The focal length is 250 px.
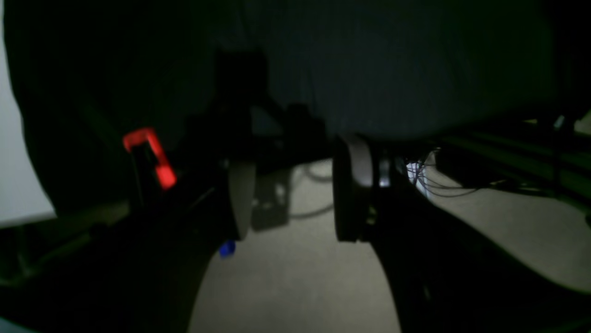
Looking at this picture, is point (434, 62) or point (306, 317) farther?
point (306, 317)

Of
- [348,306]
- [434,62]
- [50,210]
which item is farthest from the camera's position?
[348,306]

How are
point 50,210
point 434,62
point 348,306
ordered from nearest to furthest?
point 434,62 < point 50,210 < point 348,306

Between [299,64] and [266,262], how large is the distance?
0.529 meters

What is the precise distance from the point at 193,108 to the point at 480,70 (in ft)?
0.775

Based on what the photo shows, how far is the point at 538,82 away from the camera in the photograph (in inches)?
7.13

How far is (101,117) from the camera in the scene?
24.4 cm

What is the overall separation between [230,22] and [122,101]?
12.9 cm

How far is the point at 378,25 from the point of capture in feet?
0.613

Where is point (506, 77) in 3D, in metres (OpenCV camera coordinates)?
(0.152, -0.068, 0.184)

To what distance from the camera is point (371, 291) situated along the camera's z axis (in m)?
0.601

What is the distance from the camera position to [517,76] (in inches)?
7.17

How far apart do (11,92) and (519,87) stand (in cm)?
46.5

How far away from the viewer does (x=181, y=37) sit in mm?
211

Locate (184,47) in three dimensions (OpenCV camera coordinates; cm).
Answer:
(-9.9, -10.4, 21.3)

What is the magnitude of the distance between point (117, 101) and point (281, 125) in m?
0.160

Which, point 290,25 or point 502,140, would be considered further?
point 502,140

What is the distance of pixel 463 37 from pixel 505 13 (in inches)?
1.18

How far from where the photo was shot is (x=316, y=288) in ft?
2.036

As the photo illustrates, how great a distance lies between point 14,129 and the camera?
10.43 inches

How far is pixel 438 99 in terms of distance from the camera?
7.66 inches

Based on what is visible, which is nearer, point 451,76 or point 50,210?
point 451,76

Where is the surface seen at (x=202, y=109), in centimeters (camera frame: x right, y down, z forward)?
(-8.8, -5.4, 22.7)
